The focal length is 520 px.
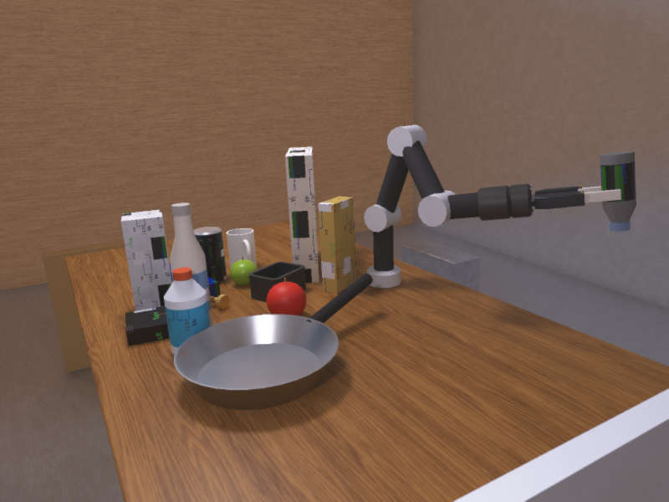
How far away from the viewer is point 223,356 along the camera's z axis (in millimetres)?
831

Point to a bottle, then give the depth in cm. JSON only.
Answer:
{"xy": [185, 308], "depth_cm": 82.1}

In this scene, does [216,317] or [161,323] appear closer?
[161,323]

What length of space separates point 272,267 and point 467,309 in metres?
0.421

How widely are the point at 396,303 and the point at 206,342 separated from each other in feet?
1.254

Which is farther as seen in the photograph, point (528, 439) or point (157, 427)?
point (157, 427)

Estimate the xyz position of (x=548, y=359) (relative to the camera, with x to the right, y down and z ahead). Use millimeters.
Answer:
(322, 163, 783)

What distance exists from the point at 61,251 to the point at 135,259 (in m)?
1.849

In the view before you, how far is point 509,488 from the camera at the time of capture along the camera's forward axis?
286mm

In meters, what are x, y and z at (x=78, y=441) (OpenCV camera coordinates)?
(-1.035, 0.768, 2.097)

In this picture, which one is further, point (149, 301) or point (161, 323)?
point (149, 301)

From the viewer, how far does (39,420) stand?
7.388ft

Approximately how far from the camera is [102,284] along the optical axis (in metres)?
1.215

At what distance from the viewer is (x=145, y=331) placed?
35.17 inches

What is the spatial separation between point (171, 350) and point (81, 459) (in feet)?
4.794

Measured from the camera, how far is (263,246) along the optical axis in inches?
57.97

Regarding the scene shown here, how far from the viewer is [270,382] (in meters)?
0.745

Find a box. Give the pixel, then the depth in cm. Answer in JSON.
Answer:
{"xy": [146, 325], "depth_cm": 89.7}

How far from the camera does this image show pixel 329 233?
1055 mm
